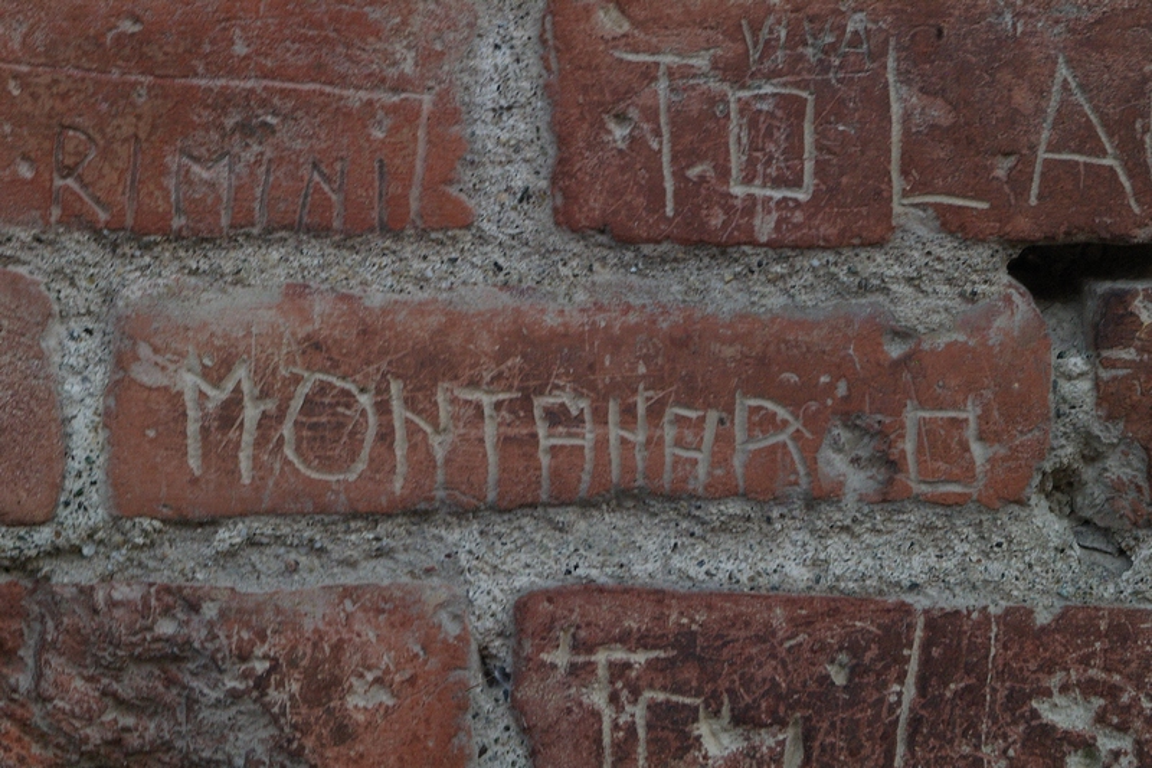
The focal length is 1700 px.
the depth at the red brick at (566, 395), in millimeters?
464

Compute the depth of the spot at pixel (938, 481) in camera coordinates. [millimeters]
468

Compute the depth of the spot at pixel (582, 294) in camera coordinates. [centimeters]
46.5

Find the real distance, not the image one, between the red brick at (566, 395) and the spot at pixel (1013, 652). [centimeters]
14.1

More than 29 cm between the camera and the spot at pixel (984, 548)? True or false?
True

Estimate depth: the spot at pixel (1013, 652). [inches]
18.4

